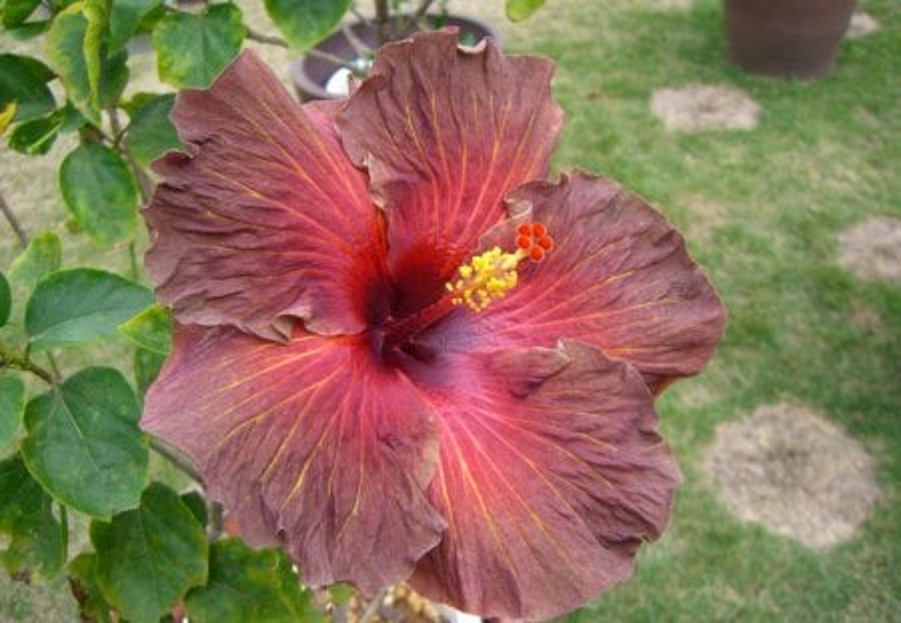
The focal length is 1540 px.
* **the green leaf @ (89, 443) est. width:** 4.6 centimeters.
* **sensor-to-dark red petal @ (307, 447) distance:** 42.4 centimeters.
* **the green leaf @ (89, 443) depth value:** 49.7 centimeters.
